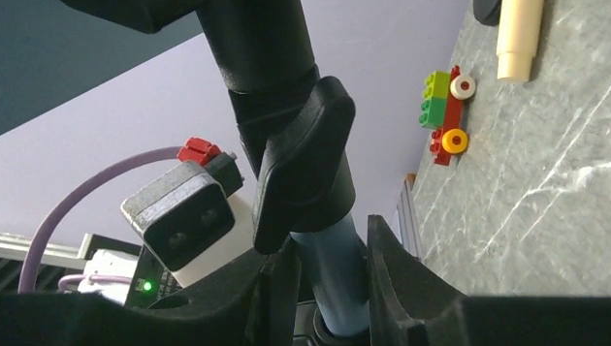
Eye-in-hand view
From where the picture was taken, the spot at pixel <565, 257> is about 0.24 m away.
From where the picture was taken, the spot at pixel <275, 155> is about 0.10 m away.
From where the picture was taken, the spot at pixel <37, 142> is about 0.79 m away.
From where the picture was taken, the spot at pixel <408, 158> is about 0.72 m away.
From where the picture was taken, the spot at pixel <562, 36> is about 0.29 m away.
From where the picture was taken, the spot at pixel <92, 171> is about 0.81 m away.
